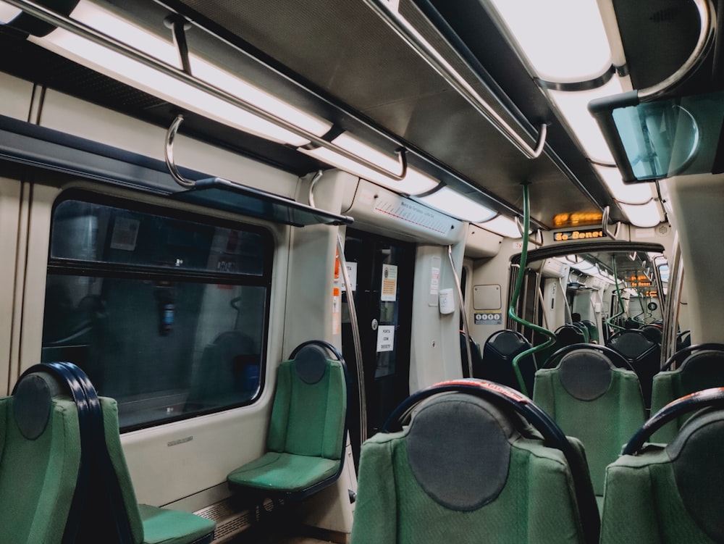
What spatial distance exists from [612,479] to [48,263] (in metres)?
2.50

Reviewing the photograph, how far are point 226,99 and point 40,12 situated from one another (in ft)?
2.26

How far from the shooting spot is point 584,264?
8.90 m

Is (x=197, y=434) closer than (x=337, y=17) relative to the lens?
No

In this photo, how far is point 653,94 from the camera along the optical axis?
1.32 meters

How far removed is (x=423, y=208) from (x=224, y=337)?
89.0 inches

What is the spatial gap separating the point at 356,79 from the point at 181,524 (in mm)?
2249

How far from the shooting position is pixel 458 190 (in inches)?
169

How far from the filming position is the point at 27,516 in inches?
74.0

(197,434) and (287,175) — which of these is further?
(287,175)

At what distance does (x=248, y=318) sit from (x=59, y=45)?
88.1 inches

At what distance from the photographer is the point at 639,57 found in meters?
2.00

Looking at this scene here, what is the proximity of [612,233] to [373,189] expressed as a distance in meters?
3.04

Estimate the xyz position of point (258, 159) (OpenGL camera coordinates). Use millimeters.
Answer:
(-716, 779, -3393)

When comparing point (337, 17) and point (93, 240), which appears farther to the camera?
point (93, 240)

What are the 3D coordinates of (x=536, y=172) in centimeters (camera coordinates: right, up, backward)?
(132, 76, -371)

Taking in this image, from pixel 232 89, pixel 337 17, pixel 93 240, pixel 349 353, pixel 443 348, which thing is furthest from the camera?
pixel 443 348

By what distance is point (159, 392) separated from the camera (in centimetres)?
309

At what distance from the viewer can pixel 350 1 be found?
1.62 m

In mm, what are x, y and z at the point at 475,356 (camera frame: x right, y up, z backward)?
(1351, -1010, -5824)

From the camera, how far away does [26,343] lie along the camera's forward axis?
2.25 metres

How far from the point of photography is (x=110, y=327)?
9.30 ft

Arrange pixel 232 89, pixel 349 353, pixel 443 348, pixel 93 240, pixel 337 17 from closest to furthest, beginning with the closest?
pixel 337 17 → pixel 232 89 → pixel 93 240 → pixel 349 353 → pixel 443 348
